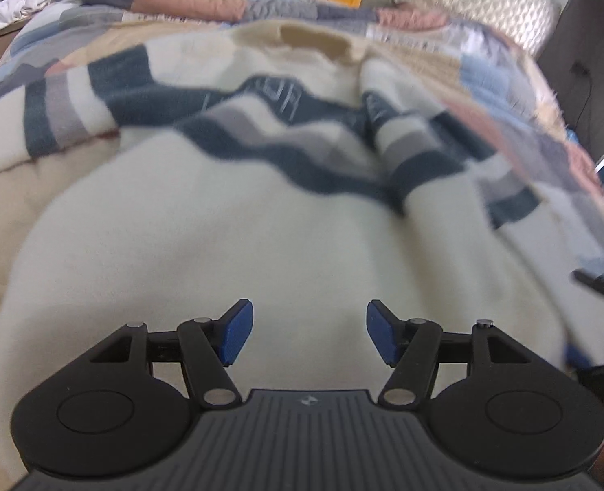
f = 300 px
**Point [483, 245] vs point [78, 58], which is nearer the lens?**
point [483, 245]

**Which is the more faraway one, point [560, 227] or point [234, 166]?**
point [560, 227]

**Find which of point [447, 307] and point [413, 197] lies farther from the camera.**
point [413, 197]

